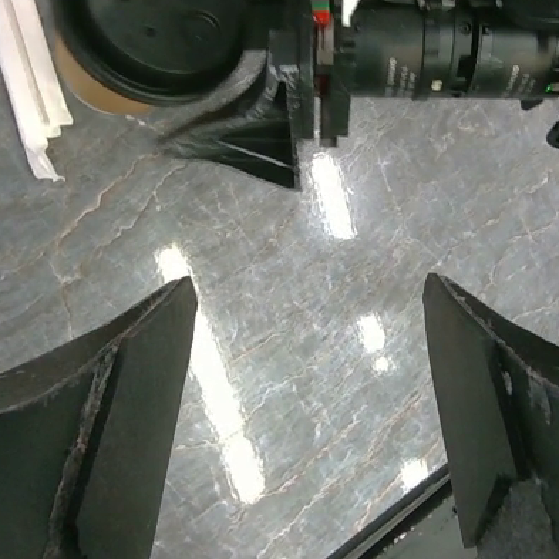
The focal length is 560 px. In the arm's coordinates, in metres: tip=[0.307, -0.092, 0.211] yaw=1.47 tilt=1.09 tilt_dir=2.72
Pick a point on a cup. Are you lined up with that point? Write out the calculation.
Cup: pixel (150, 4)
Spot straight below the gripper: (129, 287)
Offset right in the picture ≈ -0.022 m (measured in the arm's xy plane; from this camera angle, the point appears right of the landing spot)
Offset up in the picture ≈ 0.117 m
Picture right, in the arm's axes = (cos(yaw), sin(yaw)) = (cos(1.47), sin(1.47)) = (0.101, 0.995)
Picture up, in the arm's axes = (-sin(yaw), cos(yaw)) = (-0.995, 0.101)
Move = offset right × picture right + offset up × picture up = -0.022 × (0.101, 0.995) + 0.117 × (-0.995, 0.101) = (-0.119, -0.010) m
Goal = tip + move = (0.307, -0.092) + (-0.119, -0.010) = (0.188, -0.102) m
Distance to move = √((-0.119)² + (-0.010)²) = 0.119 m
Lined up (within 0.02 m)? 0.119 ≥ 0.02, so no
